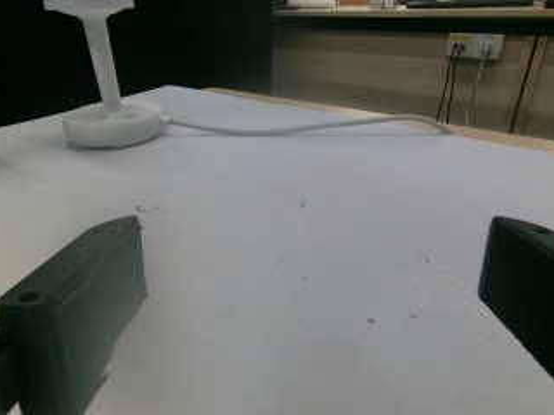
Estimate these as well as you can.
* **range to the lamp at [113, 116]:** 17 in
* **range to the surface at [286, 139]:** 17 in
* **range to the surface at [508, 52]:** 47 in
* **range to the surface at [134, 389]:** 6 in
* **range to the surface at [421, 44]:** 52 in
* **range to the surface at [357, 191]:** 12 in
